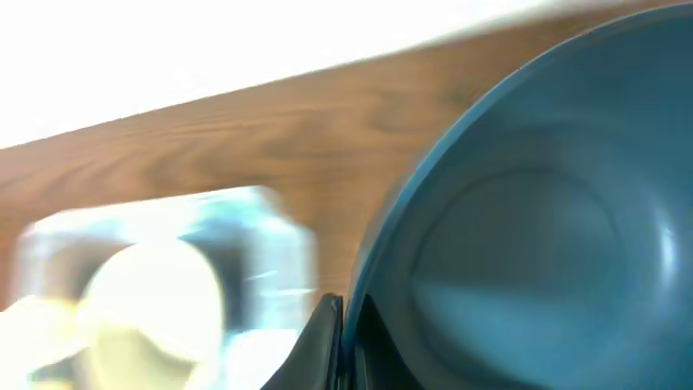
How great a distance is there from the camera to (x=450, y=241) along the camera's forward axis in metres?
0.119

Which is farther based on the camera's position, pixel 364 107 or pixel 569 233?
pixel 364 107

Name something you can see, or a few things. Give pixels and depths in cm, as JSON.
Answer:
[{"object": "container", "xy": [249, 260], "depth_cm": 43.9}]

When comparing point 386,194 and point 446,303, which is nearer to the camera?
point 446,303

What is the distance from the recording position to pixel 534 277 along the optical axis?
0.126 m

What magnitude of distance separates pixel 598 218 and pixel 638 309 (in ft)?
0.126

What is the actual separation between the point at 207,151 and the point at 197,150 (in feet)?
0.059

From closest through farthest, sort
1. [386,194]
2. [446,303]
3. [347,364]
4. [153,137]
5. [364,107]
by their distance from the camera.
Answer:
1. [347,364]
2. [446,303]
3. [386,194]
4. [364,107]
5. [153,137]

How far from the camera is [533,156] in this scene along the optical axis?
4.72 inches

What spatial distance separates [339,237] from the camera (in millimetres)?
417

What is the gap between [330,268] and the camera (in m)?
0.411

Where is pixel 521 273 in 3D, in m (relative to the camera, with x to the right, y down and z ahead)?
(0.064, 0.029, 0.125)

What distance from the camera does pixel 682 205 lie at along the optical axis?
12.5 centimetres

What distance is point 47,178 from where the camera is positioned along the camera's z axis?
599 mm

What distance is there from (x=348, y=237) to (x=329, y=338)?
0.347m

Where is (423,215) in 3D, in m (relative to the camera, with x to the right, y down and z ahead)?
(0.026, 0.007, 0.115)

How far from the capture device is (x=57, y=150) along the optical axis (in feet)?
1.988

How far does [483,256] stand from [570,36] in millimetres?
386
